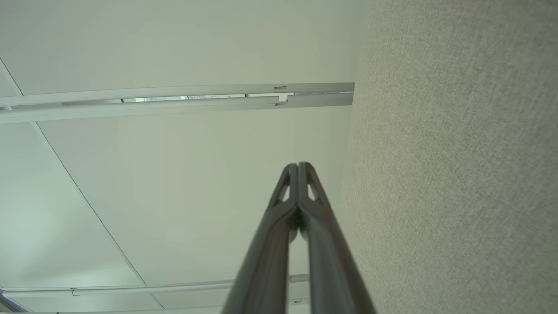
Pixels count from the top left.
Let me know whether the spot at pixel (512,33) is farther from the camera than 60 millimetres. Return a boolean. true
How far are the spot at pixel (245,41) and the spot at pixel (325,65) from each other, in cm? about 22.9 centimetres
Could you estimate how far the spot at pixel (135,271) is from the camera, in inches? about 46.4 inches
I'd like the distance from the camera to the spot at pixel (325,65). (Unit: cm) about 67.2 centimetres
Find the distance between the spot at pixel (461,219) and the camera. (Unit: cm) about 15.9 centimetres
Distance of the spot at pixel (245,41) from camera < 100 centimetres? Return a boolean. true
